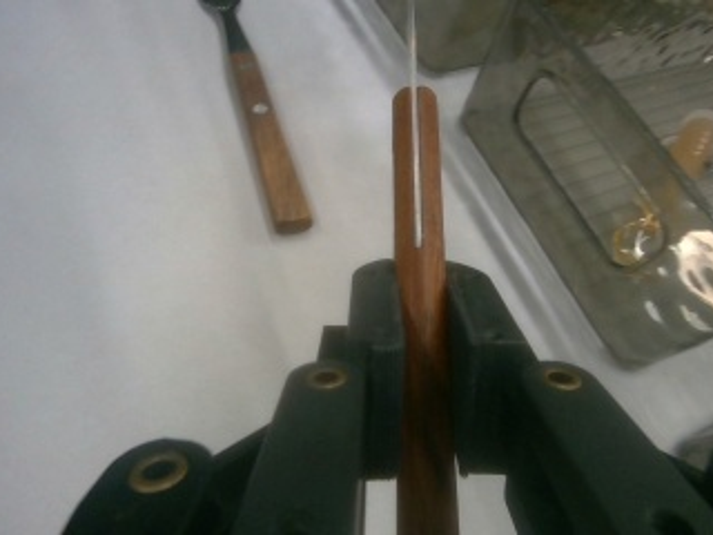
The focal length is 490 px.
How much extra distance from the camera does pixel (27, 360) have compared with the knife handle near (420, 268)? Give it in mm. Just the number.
78
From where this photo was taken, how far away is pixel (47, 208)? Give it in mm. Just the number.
194
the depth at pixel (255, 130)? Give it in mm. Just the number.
215
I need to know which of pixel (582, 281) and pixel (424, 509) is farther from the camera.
pixel (582, 281)
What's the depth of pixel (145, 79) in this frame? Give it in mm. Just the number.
232
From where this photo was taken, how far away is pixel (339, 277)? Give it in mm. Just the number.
200
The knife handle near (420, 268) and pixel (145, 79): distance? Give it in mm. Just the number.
202
